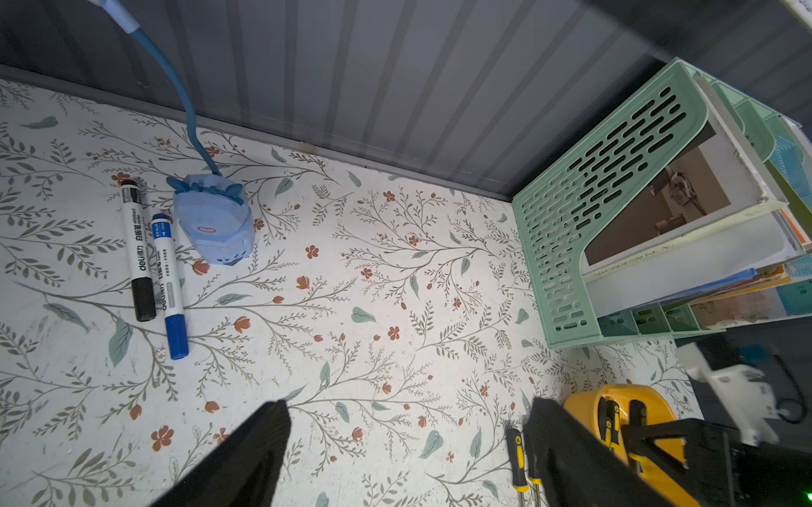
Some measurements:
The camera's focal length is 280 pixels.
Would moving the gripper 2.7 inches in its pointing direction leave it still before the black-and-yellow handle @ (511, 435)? yes
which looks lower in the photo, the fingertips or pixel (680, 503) Pixel (680, 503)
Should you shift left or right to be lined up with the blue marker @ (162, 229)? left
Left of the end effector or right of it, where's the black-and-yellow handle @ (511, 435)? Right!
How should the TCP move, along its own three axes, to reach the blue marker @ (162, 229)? 9.8 inches left, then 0.9 inches down, then 8.1 inches forward
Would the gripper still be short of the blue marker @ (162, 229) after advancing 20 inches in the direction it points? no
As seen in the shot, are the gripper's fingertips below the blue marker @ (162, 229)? Yes
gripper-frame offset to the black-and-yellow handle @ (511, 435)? 5.3 inches right, then 10.4 inches down, then 6.3 inches forward
